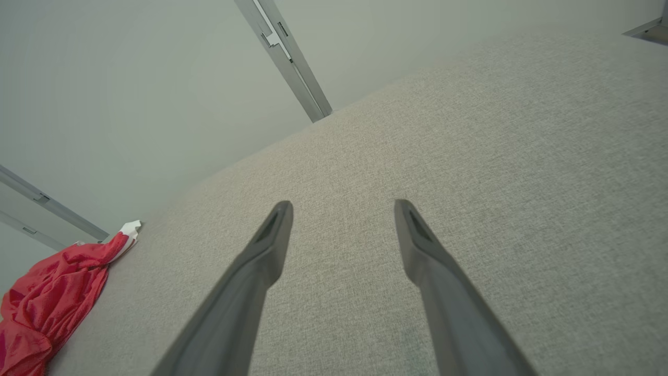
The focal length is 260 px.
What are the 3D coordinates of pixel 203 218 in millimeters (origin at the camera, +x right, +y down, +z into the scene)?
(-180, 45, 355)

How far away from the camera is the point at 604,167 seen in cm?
16.3

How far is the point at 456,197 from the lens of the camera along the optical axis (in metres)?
0.196

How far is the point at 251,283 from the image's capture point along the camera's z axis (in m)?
0.072

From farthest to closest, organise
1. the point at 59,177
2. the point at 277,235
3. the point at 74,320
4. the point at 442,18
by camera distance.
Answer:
1. the point at 59,177
2. the point at 442,18
3. the point at 74,320
4. the point at 277,235

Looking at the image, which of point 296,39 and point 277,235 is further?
point 296,39

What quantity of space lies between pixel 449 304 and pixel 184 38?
0.707 meters

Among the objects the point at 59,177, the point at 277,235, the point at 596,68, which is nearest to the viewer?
the point at 277,235

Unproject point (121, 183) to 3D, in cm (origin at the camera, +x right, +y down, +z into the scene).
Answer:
(-64.8, -0.7, 77.1)

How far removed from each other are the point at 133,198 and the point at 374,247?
0.909 meters

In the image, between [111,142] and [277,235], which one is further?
[111,142]

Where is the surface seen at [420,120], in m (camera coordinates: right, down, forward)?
(0.093, -0.071, 0.278)

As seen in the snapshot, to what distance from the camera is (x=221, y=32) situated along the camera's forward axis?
56.1 centimetres

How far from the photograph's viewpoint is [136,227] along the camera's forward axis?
1.469 feet

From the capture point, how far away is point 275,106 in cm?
67.6

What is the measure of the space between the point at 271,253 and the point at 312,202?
182mm

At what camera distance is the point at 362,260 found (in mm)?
196

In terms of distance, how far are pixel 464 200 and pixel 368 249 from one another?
8.1 cm

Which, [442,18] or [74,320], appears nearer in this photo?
[74,320]

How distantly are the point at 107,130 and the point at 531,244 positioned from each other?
90.2 centimetres

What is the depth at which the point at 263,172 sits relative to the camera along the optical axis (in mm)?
368

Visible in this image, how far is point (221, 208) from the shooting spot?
0.348m

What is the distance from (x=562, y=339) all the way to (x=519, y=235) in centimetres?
5.9
